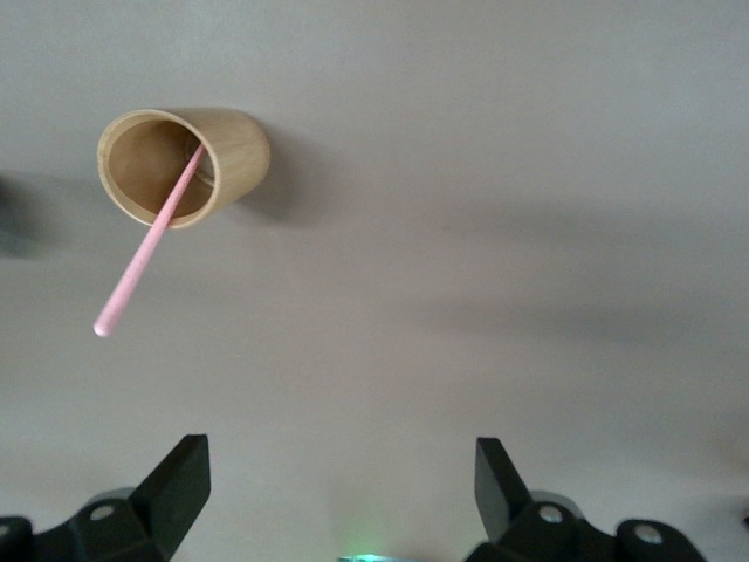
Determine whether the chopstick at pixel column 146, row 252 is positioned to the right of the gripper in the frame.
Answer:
nope
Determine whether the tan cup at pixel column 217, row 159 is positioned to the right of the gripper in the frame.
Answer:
nope
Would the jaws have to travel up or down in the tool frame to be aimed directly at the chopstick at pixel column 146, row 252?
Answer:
up
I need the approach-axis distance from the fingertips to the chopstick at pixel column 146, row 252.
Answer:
approx. 138mm
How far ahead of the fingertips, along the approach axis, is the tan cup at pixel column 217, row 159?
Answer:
approx. 156mm
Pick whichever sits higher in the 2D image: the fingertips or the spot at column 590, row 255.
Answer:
the spot at column 590, row 255
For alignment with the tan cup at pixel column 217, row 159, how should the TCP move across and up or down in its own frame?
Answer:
left by 96mm, up by 125mm
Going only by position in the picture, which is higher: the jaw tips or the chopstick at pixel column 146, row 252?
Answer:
the chopstick at pixel column 146, row 252
